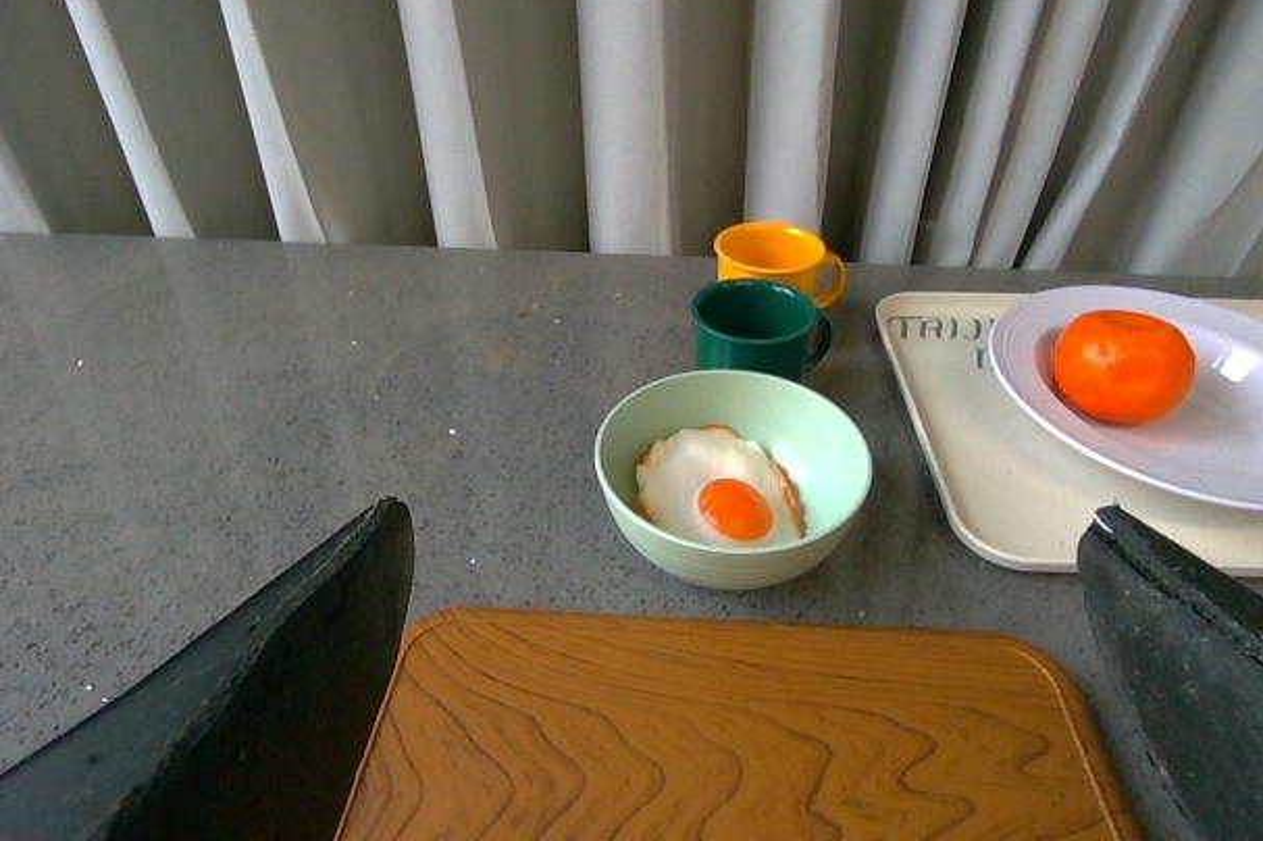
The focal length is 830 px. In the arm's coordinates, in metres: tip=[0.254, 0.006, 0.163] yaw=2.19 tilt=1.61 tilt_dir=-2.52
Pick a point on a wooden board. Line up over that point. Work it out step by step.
Wooden board: at (729, 740)
Going straight down, the gripper lands: below the picture
Gap right in the picture ~ 0.024 m
Gap up in the picture ~ 0.132 m
Picture right, in the arm's axes = (cos(yaw), sin(yaw)) = (cos(2.19), sin(2.19)) = (-0.580, 0.814)
Picture up, in the arm's axes = (-sin(yaw), cos(yaw)) = (-0.814, -0.580)
Move = gap right * picture right + gap up * picture up = 0.024 * (-0.580, 0.814) + 0.132 * (-0.814, -0.580) = (-0.121, -0.057) m
New position = tip + move = (0.254, 0.006) + (-0.121, -0.057) = (0.133, -0.051) m
Distance to move = sqrt((-0.121)**2 + (-0.057)**2) = 0.134 m
Lined up already (within 0.02 m)? 0.134 >= 0.02, so no
